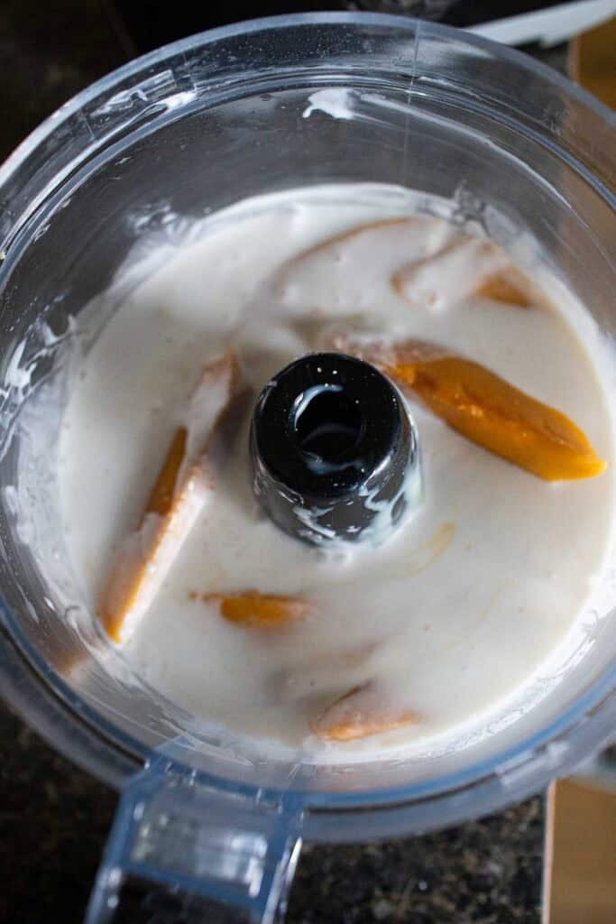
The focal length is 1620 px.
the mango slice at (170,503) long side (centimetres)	9
